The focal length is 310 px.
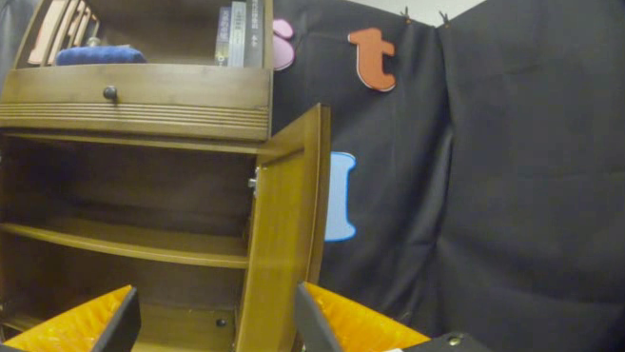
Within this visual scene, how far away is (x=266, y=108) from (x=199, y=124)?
0.116 metres

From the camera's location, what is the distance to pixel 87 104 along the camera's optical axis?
1.303ft

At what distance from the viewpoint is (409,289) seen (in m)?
0.965

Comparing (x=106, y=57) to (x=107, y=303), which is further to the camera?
(x=106, y=57)

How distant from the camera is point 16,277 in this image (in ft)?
1.293

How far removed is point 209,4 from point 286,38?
11.73 inches

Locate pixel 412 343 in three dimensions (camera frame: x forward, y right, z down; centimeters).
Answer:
(10.3, 4.7, 7.5)

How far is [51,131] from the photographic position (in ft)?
1.229

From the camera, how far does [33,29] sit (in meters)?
0.374

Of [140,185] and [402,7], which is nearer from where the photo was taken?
[140,185]

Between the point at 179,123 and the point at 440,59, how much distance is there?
109.3 centimetres

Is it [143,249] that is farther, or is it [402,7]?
[402,7]

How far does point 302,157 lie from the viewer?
11.09 inches

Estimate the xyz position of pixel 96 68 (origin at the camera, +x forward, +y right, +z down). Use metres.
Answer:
(0.405, -0.368, -0.223)

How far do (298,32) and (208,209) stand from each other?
0.742m

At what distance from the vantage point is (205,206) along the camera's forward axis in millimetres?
801

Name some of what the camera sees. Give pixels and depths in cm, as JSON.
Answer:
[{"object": "shoe cabinet", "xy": [137, 102], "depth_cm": 42.6}]

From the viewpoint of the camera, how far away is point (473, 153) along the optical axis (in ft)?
3.019
